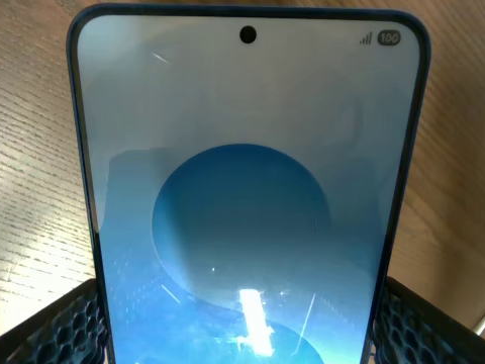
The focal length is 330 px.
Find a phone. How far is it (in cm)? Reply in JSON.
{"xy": [247, 105], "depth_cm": 7.0}
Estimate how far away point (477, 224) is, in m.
0.39
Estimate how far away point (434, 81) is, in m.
0.28
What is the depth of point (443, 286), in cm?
41.0
